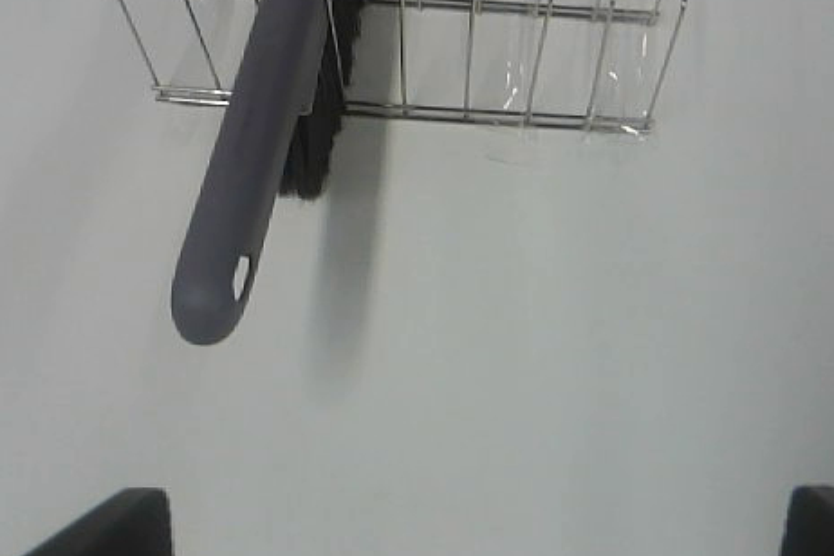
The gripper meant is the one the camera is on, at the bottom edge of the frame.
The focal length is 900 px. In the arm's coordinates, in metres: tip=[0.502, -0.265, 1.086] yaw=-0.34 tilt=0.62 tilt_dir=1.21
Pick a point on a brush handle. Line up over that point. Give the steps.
Brush handle: at (277, 78)
Going straight down, the gripper lands at: (445, 552)
Offset right in the image ≈ -0.079 m
Offset up in the image ≈ 0.208 m
Image right, in the arm's axes = (cos(yaw), sin(yaw)) = (cos(-0.34), sin(-0.34)) = (0.943, -0.333)
Image up, in the arm's axes = (-sin(yaw), cos(yaw)) = (0.333, 0.943)
Move = offset right · image right + offset up · image up = -0.079 · (0.943, -0.333) + 0.208 · (0.333, 0.943) = (-0.005, 0.222) m
Goal = tip + move = (0.502, -0.265) + (-0.005, 0.222) = (0.497, -0.043) m
Distance to move = √((-0.005)² + 0.222²) = 0.222 m
Lined up before moving (within 0.02 m)? 0.222 ≥ 0.02, so no
